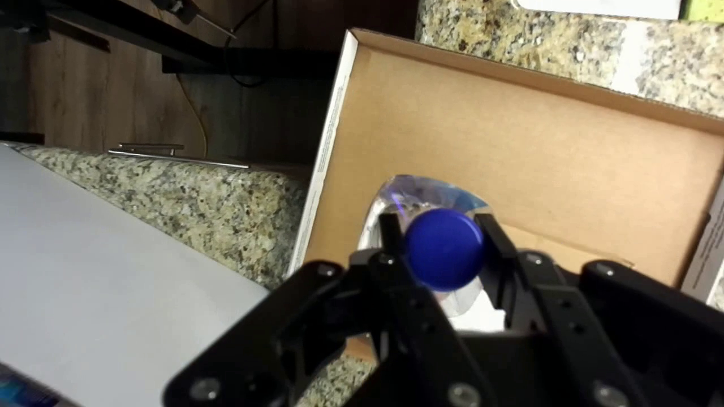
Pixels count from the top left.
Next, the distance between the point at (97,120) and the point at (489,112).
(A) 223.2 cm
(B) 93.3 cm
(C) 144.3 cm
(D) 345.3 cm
(C) 144.3 cm
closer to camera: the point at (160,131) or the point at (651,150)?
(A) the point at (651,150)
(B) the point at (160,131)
(A) the point at (651,150)
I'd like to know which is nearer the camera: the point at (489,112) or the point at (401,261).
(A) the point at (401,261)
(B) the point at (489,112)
(A) the point at (401,261)
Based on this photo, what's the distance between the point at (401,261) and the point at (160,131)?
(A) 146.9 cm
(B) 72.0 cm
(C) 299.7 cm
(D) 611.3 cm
(A) 146.9 cm
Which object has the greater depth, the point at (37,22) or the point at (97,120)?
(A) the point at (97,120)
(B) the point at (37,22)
(A) the point at (97,120)
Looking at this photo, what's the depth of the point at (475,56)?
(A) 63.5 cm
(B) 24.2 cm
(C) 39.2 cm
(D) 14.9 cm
(C) 39.2 cm
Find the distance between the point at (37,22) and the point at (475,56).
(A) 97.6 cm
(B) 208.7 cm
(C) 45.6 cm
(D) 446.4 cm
(C) 45.6 cm
